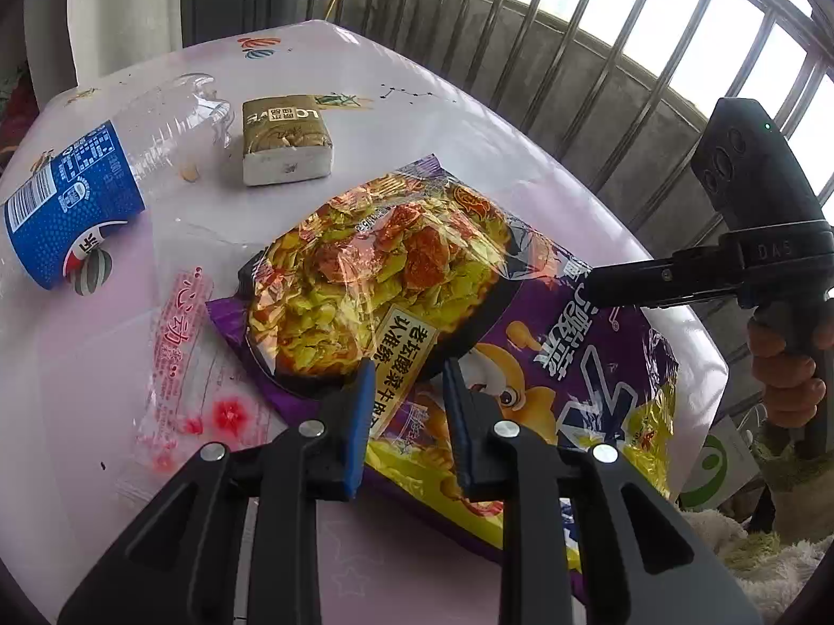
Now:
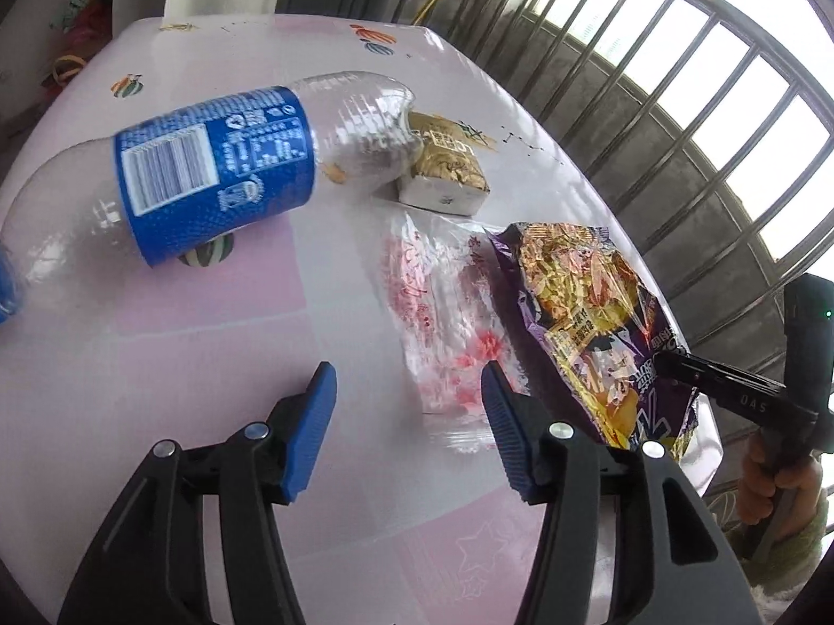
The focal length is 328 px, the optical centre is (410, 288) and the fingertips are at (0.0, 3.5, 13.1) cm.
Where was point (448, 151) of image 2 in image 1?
[283, 121]
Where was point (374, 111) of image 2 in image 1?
[192, 108]
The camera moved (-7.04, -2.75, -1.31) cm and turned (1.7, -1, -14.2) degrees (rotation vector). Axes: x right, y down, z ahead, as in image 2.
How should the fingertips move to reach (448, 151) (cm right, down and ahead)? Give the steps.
In image 1: (283, 121)
Lens distortion: too large to triangulate
Depth ≈ 18.7 cm
Right of the camera ≈ 2.3 cm
Down from the camera ≈ -8.4 cm
From the fingertips = (right, down, depth) - fingertips = (2.3, -8.4, 18.7) - (0.0, 3.5, 13.1) = (2.3, -11.9, 5.6) cm
Would closing now pinch that exact spot? no
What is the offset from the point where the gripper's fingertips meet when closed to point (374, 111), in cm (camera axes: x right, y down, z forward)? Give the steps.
In image 1: (192, 108)
Lens distortion: too large to triangulate
Depth ≈ 13.3 cm
Right of the camera ≈ -1.6 cm
Down from the camera ≈ -8.1 cm
From the fingertips = (right, down, depth) - fingertips = (-1.6, -8.1, 13.3) - (0.0, 3.5, 13.1) = (-1.6, -11.6, 0.2) cm
Would closing now pinch that exact spot? no
